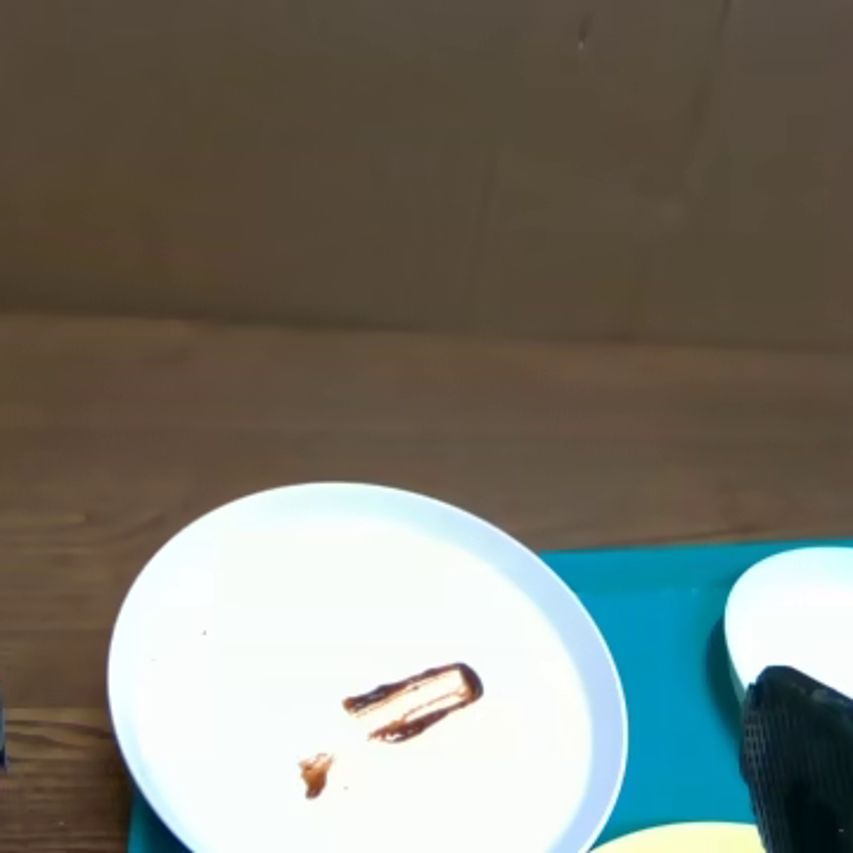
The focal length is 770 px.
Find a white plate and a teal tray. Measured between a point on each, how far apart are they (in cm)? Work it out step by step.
White plate: at (335, 588), depth ≈ 32.1 cm
Teal tray: at (650, 591), depth ≈ 36.2 cm
Gap in the image plane ≈ 14.7 cm
Depth gap = 36.2 - 32.1 = 4.1 cm
Total distance = √(gap in the image plane² + depth gap²) = √(14.7² + 4.1²) = 15.3 cm
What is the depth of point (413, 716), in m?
0.28
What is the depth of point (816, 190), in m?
0.59
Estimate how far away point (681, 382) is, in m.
0.58
